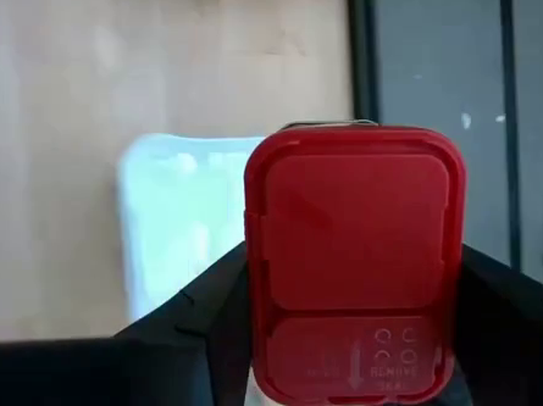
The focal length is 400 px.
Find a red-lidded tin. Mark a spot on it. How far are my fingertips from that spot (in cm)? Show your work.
Where the fingertips would meet: pixel (347, 256), depth ≈ 10.9 cm
Red-lidded tin: pixel (355, 187), depth ≈ 7.9 cm
Ahead = object depth - fingertip depth = 7.9 - 10.9 = -3.0 cm
Right of the fingertips ≈ -0.1 cm
Down from the fingertips ≈ -1.9 cm
Total distance = sqrt(ahead^2 + right^2 + down^2) = sqrt((-3.0)^2 + (-0.1)^2 + (-1.9)^2) = 3.6 cm
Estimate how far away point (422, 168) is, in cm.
7.9
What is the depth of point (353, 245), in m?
0.082
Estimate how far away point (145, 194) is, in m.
0.294
